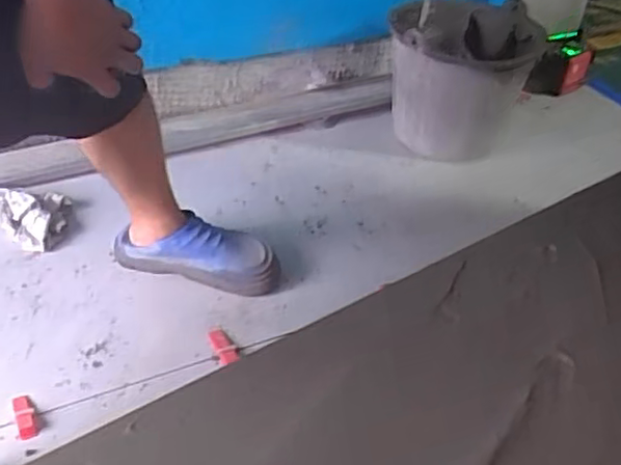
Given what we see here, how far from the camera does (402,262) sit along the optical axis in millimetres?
1181

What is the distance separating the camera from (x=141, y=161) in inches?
35.89

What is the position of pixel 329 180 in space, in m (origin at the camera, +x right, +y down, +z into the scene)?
(0.037, -0.102, 1.338)

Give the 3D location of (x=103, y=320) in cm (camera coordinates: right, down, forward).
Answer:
(-30.7, 13.0, 101.5)

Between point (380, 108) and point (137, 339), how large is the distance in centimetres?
76.9

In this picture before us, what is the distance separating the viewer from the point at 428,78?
1304mm

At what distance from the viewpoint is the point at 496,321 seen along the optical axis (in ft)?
2.341

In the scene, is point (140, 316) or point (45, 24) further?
point (140, 316)

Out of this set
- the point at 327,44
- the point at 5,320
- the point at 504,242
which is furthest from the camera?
the point at 327,44

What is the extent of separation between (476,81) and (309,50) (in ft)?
1.376

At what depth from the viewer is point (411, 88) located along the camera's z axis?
1.345 m

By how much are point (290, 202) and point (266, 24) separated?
431 mm

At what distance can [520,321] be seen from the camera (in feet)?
2.336

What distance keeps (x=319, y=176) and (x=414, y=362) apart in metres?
0.734

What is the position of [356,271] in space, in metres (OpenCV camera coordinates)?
(0.075, 0.063, 1.122)

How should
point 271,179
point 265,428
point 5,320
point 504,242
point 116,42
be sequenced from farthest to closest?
1. point 271,179
2. point 5,320
3. point 504,242
4. point 116,42
5. point 265,428

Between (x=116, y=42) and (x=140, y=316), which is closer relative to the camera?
(x=116, y=42)

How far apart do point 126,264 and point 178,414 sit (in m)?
0.560

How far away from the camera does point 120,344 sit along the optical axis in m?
0.987

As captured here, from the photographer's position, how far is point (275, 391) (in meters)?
0.635

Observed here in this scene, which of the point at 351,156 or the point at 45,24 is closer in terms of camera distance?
the point at 45,24

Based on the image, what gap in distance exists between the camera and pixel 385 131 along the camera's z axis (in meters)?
1.462

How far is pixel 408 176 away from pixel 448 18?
35.6cm
